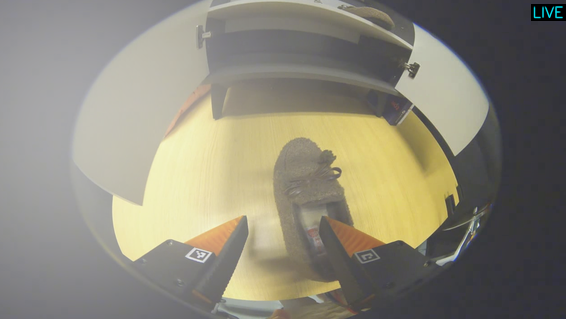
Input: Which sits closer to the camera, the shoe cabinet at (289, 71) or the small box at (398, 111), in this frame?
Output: the shoe cabinet
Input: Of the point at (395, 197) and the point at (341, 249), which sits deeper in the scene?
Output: the point at (395, 197)
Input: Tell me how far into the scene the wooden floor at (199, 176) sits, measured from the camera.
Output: around 9.2 inches
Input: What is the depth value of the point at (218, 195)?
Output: around 8.6 inches
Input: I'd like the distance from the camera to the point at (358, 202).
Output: around 9.1 inches
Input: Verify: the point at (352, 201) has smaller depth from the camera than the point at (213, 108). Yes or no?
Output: yes
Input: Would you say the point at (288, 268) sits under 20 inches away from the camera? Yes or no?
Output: yes
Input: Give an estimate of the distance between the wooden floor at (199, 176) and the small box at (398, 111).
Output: around 20.8 inches
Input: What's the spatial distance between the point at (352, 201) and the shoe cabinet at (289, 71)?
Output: around 11.5 inches
